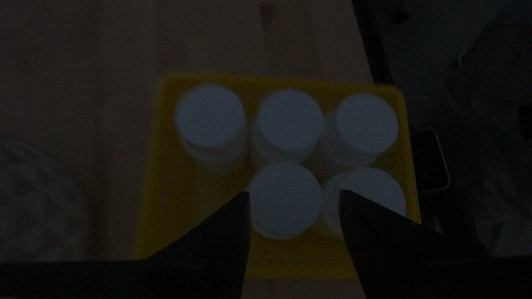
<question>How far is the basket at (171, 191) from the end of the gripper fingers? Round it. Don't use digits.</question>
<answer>Nine centimetres.</answer>
